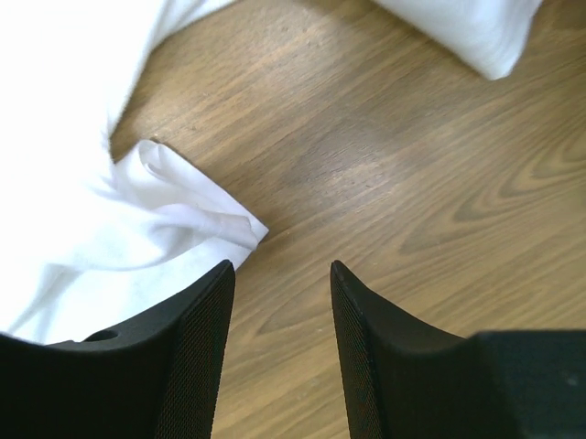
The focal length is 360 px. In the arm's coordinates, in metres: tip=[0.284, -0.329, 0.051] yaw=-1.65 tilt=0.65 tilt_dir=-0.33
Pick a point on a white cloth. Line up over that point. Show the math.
White cloth: pixel (485, 32)
Spot straight below the gripper: (270, 244)
Offset right in the image ≈ 0.087 m
Offset up in the image ≈ 0.095 m
Image right, in the arm's axes = (cos(yaw), sin(yaw)) = (cos(-1.65), sin(-1.65)) = (-0.079, -0.997)
Image up, in the arm's axes = (-sin(yaw), cos(yaw)) = (0.997, -0.079)
Move = offset right × image right + offset up × image up = 0.087 × (-0.079, -0.997) + 0.095 × (0.997, -0.079) = (0.088, -0.094) m
Goal = tip + move = (0.284, -0.329) + (0.088, -0.094) = (0.372, -0.423) m
Distance to move = √(0.088² + (-0.094)²) = 0.129 m
Lined up before the move (within 0.02 m)? 0.129 ≥ 0.02, so no
